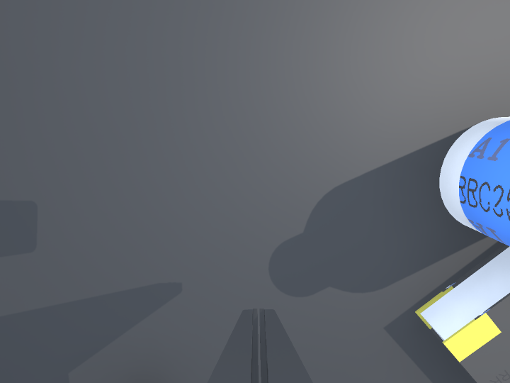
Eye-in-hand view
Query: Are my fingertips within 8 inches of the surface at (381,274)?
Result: Yes
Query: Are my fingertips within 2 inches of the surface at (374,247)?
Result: No
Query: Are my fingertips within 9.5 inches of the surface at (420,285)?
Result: Yes
